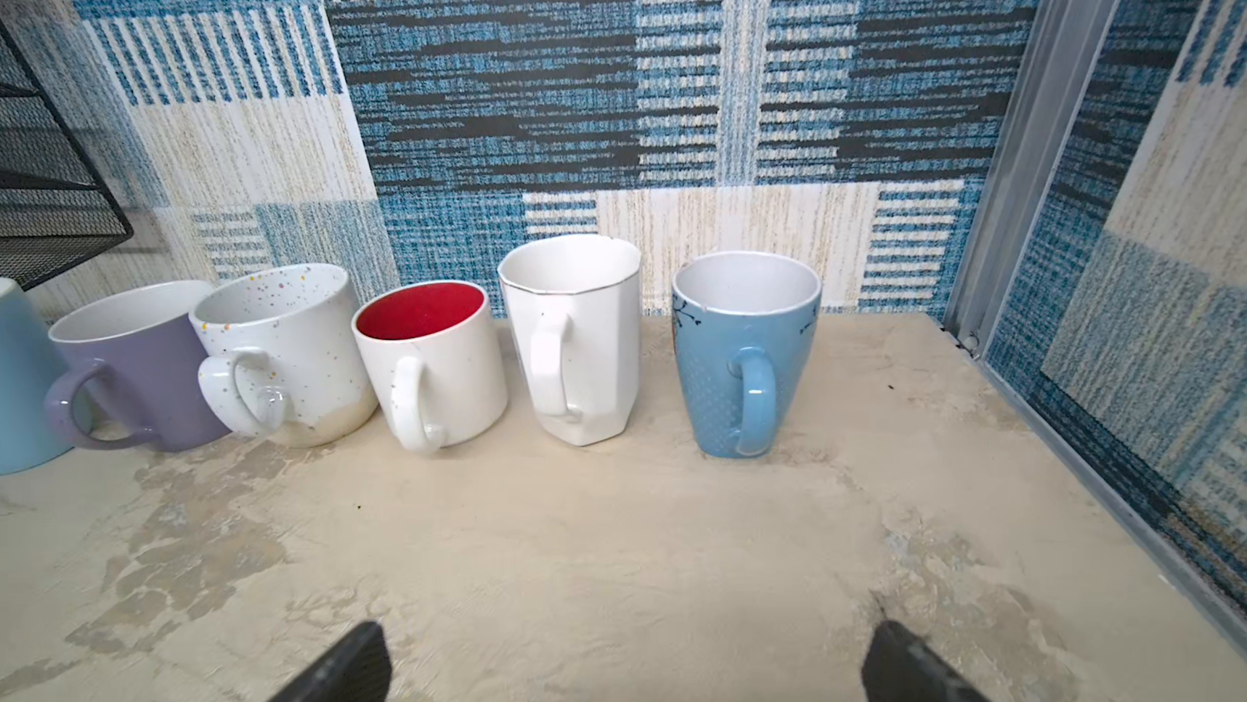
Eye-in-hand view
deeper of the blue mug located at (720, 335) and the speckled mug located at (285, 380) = speckled mug
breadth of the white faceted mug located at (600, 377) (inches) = 2.8
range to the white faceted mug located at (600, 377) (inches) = 11.1
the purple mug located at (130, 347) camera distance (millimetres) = 296
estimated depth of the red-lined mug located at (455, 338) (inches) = 11.5
